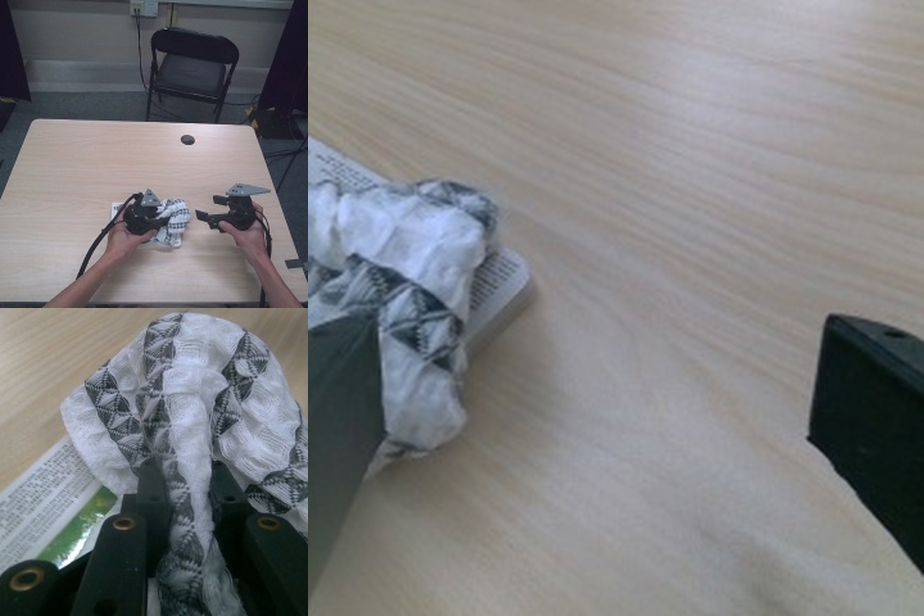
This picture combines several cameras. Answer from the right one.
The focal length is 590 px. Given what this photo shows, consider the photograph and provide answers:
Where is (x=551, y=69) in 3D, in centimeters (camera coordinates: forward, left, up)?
(28.0, 3.1, 11.3)

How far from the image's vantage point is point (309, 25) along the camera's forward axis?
339 millimetres

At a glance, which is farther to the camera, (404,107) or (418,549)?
(404,107)

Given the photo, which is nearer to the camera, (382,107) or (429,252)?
(429,252)

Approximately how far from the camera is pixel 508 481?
0.156m

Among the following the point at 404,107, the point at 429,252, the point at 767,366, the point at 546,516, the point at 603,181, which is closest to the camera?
the point at 429,252

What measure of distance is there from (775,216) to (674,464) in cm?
9.6

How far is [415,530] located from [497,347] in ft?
0.194

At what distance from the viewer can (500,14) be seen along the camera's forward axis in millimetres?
319

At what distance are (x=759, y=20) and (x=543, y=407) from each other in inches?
8.64

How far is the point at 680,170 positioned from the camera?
0.227 m

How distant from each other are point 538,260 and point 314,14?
272 mm

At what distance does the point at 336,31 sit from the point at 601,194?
0.226m

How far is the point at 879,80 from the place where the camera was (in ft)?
0.819

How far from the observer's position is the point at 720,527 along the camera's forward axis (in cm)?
14.6

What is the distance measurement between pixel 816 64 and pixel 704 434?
179 mm

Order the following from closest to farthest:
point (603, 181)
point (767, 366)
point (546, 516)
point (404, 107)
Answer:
point (546, 516) < point (767, 366) < point (603, 181) < point (404, 107)

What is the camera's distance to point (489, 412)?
0.555ft

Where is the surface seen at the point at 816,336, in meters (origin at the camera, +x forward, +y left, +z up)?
(0.178, -0.057, -0.008)

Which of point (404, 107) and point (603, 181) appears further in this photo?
point (404, 107)

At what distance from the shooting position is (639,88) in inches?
10.32

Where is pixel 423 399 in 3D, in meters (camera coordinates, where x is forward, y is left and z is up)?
(0.123, 0.041, -0.020)

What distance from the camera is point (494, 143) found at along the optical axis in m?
0.249
